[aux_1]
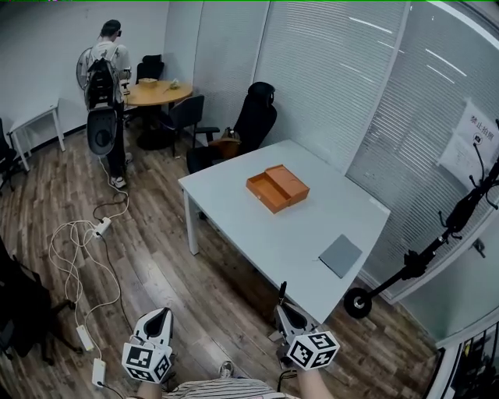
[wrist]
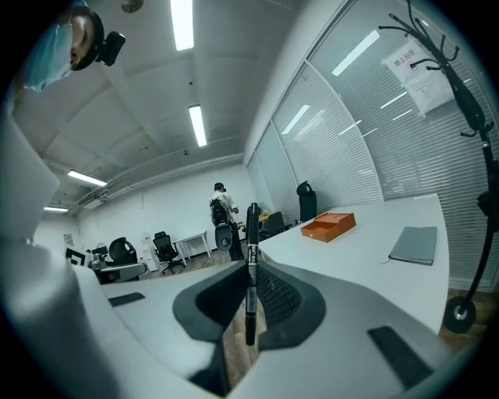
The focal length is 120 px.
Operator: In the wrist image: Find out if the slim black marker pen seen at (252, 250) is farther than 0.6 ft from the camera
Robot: no
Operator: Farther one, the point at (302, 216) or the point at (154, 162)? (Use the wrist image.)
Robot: Given the point at (302, 216) and the point at (154, 162), the farther one from the lens is the point at (154, 162).
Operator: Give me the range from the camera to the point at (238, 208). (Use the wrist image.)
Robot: The depth of the point at (238, 208) is 12.4 ft.
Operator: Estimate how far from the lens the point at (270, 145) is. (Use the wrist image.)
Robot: The depth of the point at (270, 145) is 7.0 ft.
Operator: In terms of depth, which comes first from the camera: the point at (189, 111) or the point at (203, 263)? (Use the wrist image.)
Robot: Checking the point at (189, 111) against the point at (203, 263), the one with less depth is the point at (189, 111).
